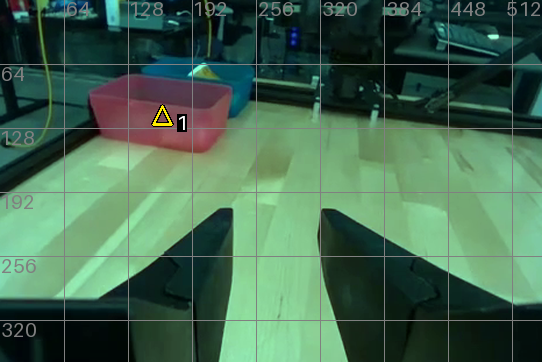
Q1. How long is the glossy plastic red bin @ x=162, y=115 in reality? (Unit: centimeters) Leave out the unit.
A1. 19.8

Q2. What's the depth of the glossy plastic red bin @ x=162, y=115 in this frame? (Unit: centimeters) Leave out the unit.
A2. 51.0

